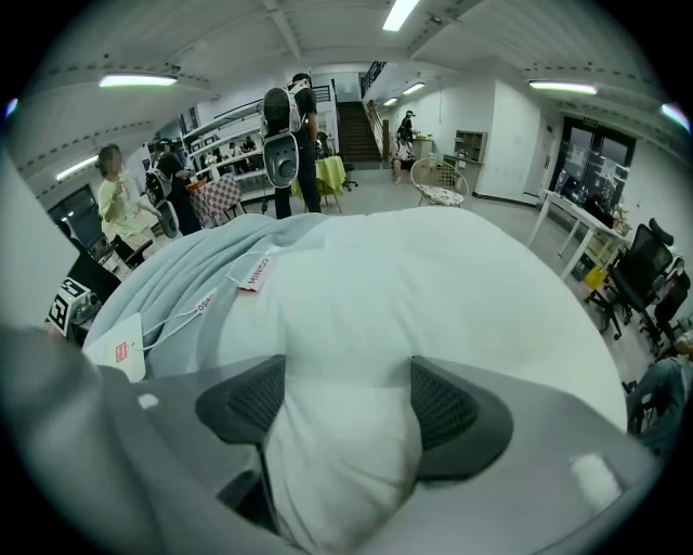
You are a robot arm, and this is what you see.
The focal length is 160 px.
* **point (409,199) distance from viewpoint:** 95 inches
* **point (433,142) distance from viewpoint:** 133 inches
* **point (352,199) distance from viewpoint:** 99 inches
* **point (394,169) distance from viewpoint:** 120 inches
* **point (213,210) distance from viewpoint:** 67 inches
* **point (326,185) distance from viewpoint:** 71 inches
